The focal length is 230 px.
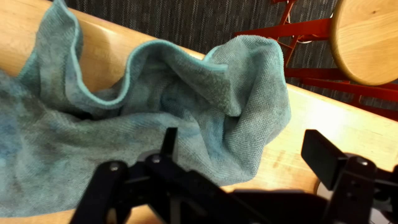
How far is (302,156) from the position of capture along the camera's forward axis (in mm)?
159

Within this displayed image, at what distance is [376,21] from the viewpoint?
625 mm

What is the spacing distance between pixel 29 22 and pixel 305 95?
29.2 centimetres

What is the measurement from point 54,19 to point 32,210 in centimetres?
16.8

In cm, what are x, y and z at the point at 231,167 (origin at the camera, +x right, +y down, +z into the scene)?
(3.1, 5.1, 21.4)

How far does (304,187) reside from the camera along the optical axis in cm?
30.7

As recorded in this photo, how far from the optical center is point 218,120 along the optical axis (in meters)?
0.22

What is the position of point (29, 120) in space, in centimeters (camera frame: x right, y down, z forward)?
(-13.6, 0.6, 18.3)

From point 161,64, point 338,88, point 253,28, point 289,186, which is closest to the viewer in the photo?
point 161,64

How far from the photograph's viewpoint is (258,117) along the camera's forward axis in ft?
0.67

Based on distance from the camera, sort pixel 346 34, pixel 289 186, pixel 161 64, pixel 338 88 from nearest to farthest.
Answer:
pixel 161 64 → pixel 289 186 → pixel 346 34 → pixel 338 88

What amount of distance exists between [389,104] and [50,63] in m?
1.93

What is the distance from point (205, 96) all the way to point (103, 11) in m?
1.01

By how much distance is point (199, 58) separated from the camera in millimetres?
236

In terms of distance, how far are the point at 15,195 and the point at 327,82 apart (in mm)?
1229

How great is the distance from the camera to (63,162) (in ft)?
0.66

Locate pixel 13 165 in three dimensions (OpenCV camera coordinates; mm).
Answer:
(-157, 45, 193)

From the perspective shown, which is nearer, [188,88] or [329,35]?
[188,88]

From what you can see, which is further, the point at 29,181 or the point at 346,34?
the point at 346,34

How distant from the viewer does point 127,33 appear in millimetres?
217

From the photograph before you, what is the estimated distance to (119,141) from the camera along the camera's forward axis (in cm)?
19.8

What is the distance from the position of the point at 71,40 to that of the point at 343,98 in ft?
5.31

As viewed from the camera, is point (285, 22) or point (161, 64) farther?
point (285, 22)
